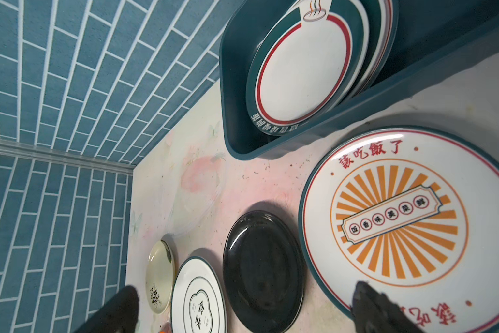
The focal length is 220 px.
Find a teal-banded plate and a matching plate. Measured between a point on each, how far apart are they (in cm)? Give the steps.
Teal-banded plate: pixel (308, 59), depth ≈ 29.6 cm
Matching plate: pixel (426, 227), depth ≈ 19.9 cm
Offset in the image plane ≈ 20.1 cm
Depth offset = 29.6 - 19.9 = 9.7 cm
Straight-line distance = sqrt(offset in the image plane^2 + depth offset^2) = sqrt(20.1^2 + 9.7^2) = 22.3 cm
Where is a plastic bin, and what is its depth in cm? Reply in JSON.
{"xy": [471, 8], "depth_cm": 20.0}
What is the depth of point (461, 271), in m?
0.178
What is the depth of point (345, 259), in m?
0.244
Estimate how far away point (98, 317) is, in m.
0.074
